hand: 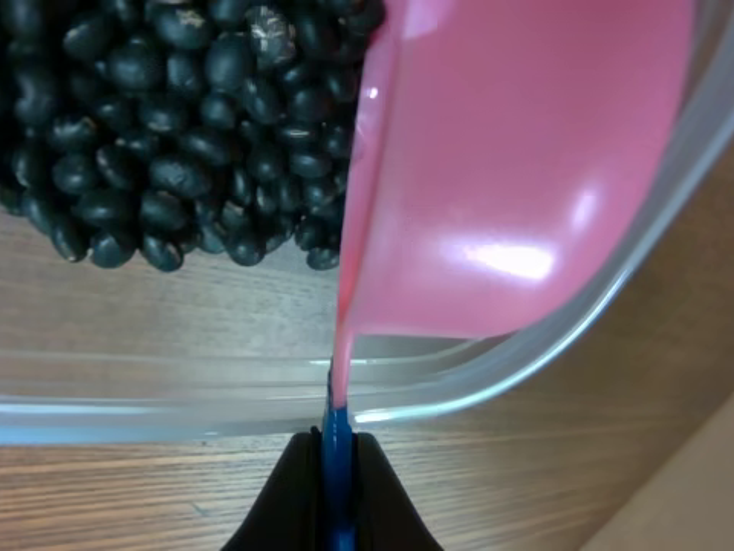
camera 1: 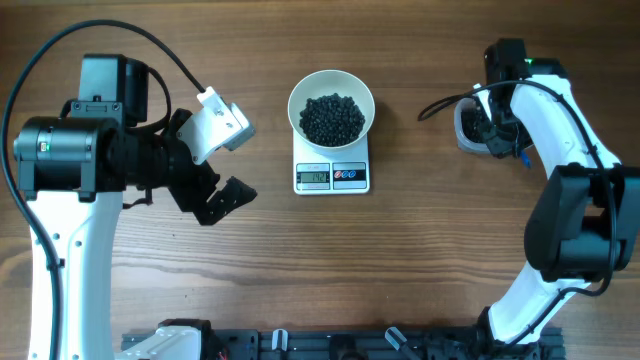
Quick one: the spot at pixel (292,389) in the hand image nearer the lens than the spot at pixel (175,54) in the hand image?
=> No.
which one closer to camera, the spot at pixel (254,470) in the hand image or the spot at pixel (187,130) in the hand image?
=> The spot at pixel (187,130) in the hand image.
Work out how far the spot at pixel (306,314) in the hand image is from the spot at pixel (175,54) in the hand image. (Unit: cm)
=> 10.7 cm.
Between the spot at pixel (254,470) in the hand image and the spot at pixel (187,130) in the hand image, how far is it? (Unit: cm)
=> 16.9 cm.
